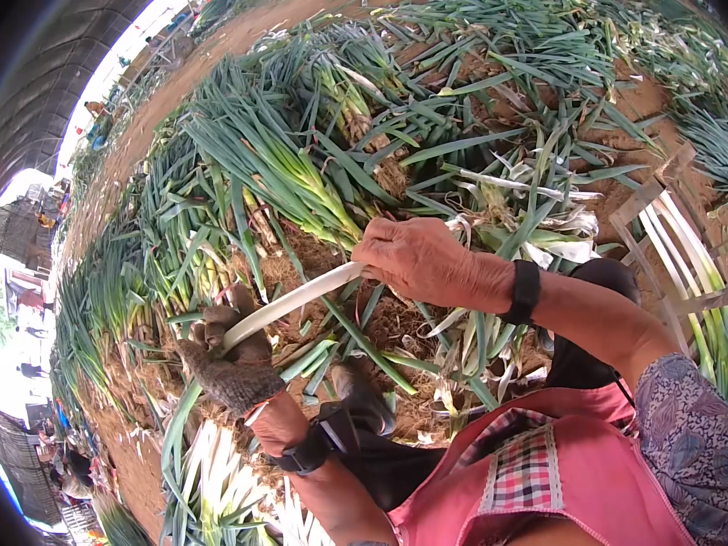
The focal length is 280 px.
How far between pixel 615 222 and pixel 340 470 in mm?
707

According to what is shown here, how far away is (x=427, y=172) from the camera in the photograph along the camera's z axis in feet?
2.576

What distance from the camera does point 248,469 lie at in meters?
0.716

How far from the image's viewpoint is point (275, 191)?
0.782 m

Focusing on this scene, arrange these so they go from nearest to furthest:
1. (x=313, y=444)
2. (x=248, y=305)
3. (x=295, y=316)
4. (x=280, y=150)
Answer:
(x=313, y=444), (x=248, y=305), (x=280, y=150), (x=295, y=316)

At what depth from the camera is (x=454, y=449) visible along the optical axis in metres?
0.339

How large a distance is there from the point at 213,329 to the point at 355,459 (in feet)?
0.696

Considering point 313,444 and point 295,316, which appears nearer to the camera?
point 313,444

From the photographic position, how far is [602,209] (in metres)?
0.589

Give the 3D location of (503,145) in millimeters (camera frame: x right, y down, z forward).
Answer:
(440, -416, 752)

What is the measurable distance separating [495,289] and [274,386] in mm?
222

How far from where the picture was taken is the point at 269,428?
23.4 centimetres

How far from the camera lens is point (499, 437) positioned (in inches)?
12.14

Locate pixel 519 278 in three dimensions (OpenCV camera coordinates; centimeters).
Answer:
(13.7, 0.4, 21.9)

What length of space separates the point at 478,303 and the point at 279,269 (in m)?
0.710

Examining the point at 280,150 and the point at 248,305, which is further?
the point at 280,150

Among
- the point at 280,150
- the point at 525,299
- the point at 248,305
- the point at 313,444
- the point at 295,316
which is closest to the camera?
the point at 525,299

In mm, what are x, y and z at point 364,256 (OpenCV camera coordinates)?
(0, -16, 264)

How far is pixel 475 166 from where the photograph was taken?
721 millimetres

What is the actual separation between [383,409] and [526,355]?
1.274 ft

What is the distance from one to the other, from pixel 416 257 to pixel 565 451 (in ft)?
0.776

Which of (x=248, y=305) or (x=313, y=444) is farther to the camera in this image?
(x=248, y=305)

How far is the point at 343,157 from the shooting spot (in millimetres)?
741
